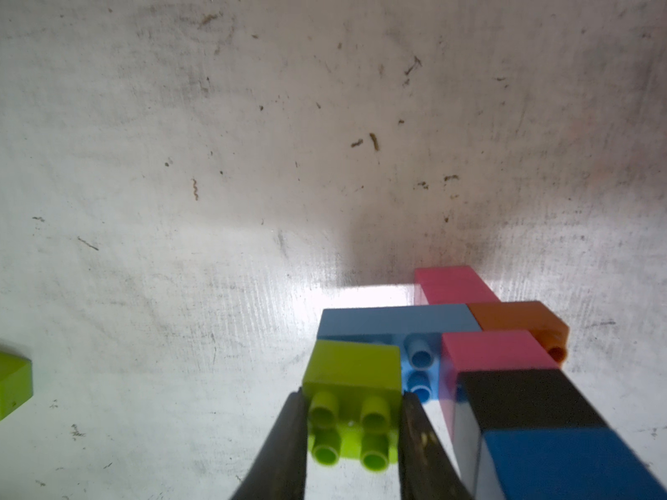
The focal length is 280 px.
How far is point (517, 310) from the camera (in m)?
0.115
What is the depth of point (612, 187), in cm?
14.1
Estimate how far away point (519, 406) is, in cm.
7.9
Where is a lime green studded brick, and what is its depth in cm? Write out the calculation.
Position in the image: (352, 376)
Endpoints: (308, 403), (399, 408)
Apparent span = √((399 - 308)² + (408 - 403)²) = 91 px
True span ≈ 2.8 cm
Distance from the camera = focal length × true span / apparent span = 280 × 2.8 / 91 = 8.6 cm
